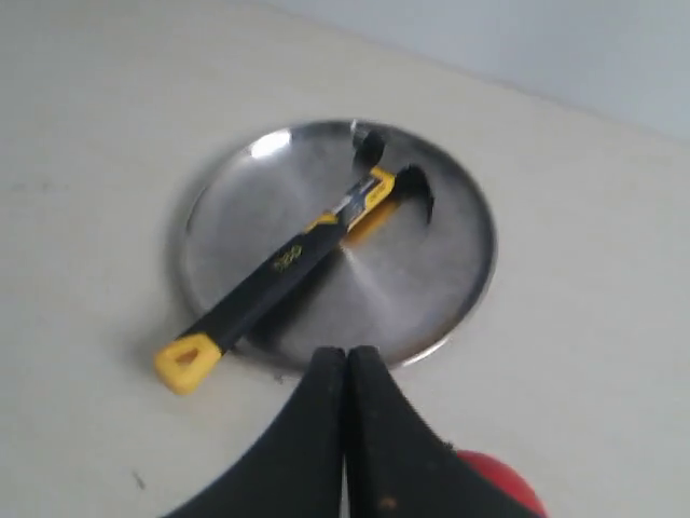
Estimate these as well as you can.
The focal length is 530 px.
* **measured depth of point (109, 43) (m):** 0.634
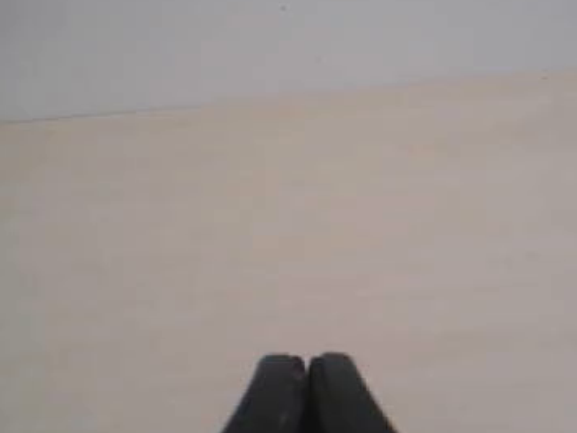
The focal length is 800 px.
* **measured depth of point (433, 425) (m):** 0.378
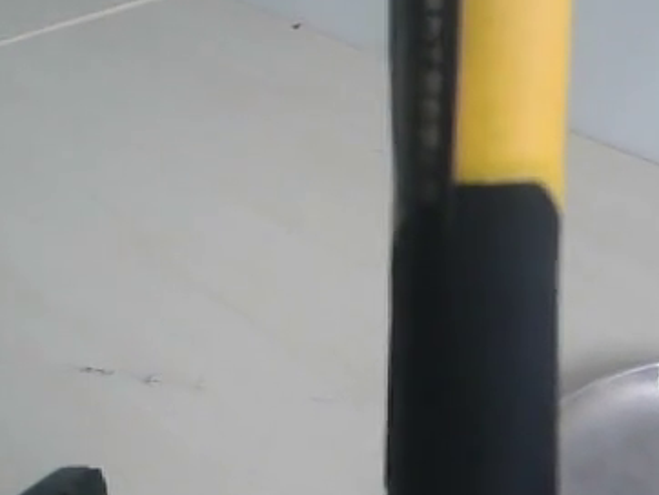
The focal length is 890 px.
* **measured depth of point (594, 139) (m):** 0.593
